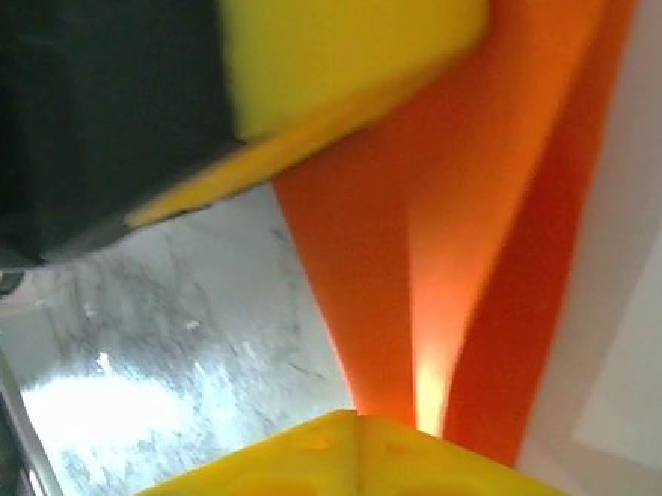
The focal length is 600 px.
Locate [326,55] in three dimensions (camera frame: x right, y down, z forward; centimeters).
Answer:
(-0.1, -2.3, 6.9)

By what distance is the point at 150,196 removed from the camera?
0.074 m

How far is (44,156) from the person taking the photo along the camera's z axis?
3.03 inches

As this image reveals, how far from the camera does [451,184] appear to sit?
101 millimetres

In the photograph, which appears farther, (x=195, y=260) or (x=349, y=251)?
(x=195, y=260)

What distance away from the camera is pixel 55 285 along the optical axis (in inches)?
10.10

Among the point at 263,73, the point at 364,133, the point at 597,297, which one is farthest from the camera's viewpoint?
the point at 364,133

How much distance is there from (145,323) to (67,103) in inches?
5.32

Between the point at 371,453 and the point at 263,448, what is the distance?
0.047ft

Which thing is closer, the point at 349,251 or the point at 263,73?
the point at 263,73

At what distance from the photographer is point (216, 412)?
0.566ft

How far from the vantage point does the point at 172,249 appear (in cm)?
18.1

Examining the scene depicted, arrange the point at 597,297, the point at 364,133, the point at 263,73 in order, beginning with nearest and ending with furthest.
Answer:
the point at 263,73 < the point at 597,297 < the point at 364,133

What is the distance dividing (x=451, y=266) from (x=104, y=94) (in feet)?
0.205

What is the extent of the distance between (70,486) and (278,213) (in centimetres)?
19.9

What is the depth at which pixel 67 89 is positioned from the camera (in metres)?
0.074

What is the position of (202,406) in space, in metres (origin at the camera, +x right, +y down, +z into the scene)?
(-0.037, 0.046, 0.178)

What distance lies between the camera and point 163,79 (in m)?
0.069

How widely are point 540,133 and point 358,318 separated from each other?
0.054 m

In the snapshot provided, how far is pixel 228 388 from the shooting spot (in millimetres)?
167

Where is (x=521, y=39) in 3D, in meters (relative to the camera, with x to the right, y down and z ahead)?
(0.029, -0.032, 0.088)

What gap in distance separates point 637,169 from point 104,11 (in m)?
0.073
